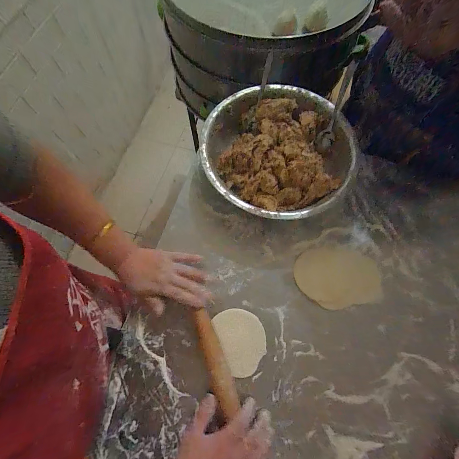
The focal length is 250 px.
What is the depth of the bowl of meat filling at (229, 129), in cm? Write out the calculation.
Opposite edges: (198, 152), (357, 152)
Actual span ≈ 32.3 cm
Apparent span = 357 - 198 = 159 px
Depth = focal length * actual span / apparent span = 250 * 32.3 / 159 = 50.8 cm
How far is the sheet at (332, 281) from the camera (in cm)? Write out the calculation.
Opposite edges: (293, 277), (381, 277)
Actual span ≈ 16.4 cm
Apparent span = 381 - 293 = 88 px
Depth = focal length * actual span / apparent span = 250 * 16.4 / 88 = 46.6 cm
